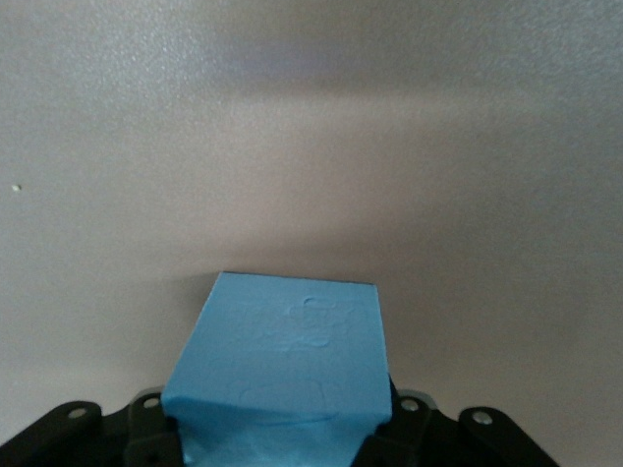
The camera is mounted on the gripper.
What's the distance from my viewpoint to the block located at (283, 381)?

11.0 cm

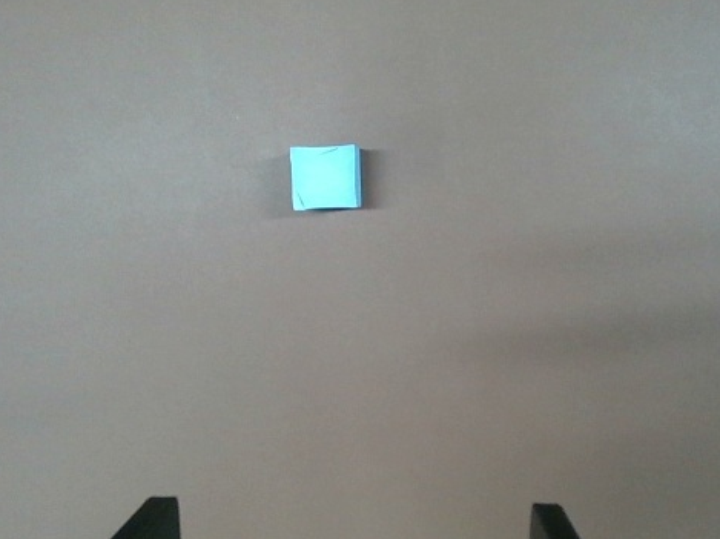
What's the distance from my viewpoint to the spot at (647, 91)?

59.8 cm

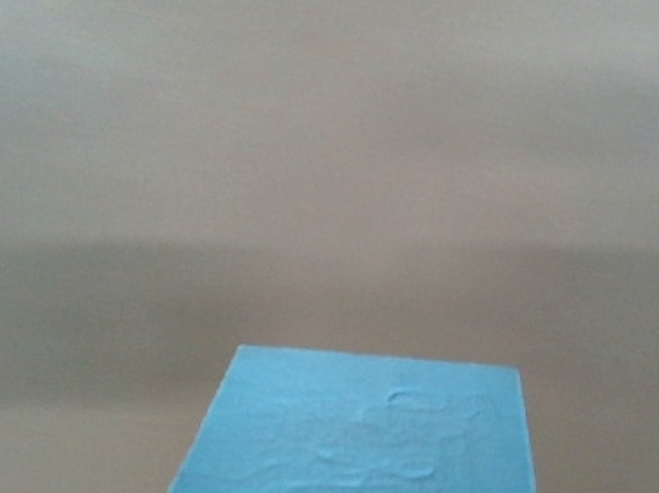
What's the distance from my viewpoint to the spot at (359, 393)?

13.0 cm

